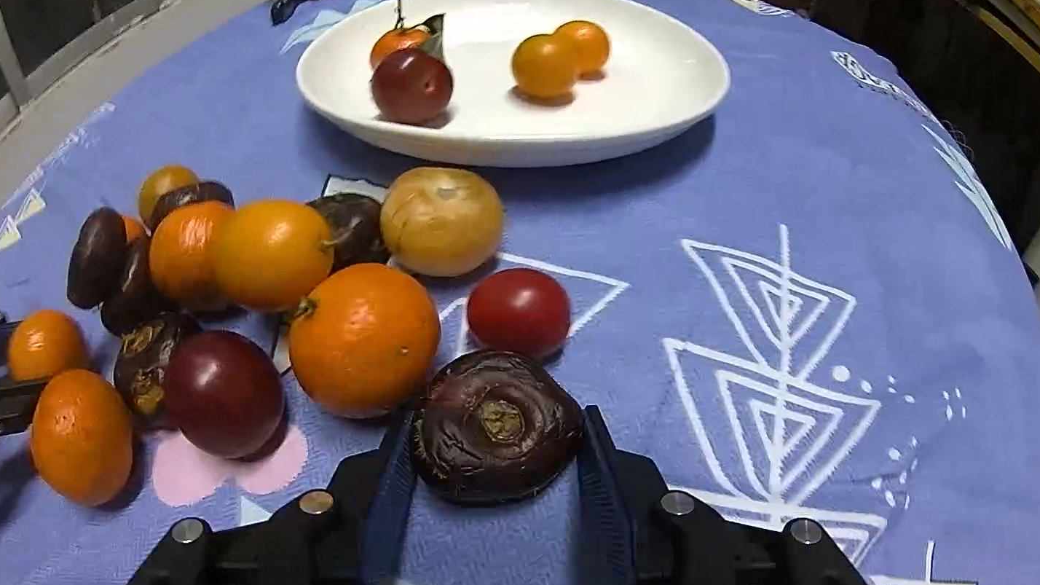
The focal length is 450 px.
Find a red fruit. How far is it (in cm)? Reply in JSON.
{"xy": [518, 309], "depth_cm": 12.7}
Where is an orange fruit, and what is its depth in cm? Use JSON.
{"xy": [364, 336], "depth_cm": 10.5}
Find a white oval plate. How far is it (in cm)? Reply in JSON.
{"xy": [663, 79], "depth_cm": 24.2}
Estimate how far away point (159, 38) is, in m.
0.860
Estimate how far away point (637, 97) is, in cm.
23.5
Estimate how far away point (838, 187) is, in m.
0.198
